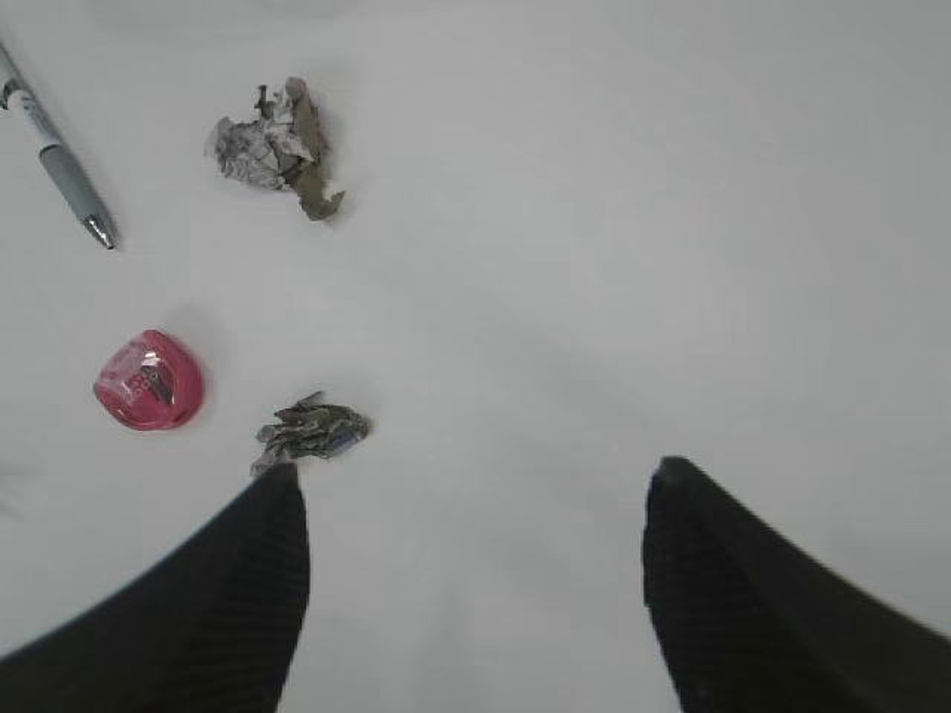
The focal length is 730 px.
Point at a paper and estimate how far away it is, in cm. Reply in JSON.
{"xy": [272, 152], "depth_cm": 32.5}
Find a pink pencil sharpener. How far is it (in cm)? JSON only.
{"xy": [150, 386], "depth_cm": 31.0}
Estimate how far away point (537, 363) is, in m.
0.31
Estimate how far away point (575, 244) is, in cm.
31.4
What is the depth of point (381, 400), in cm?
31.6
